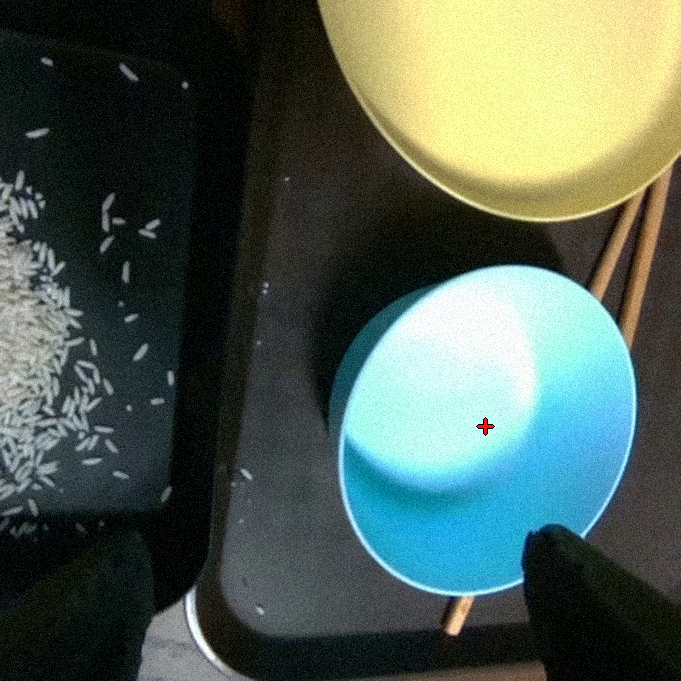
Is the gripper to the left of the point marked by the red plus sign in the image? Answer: Yes.
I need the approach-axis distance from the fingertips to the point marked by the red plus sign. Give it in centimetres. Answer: 15.1 cm.
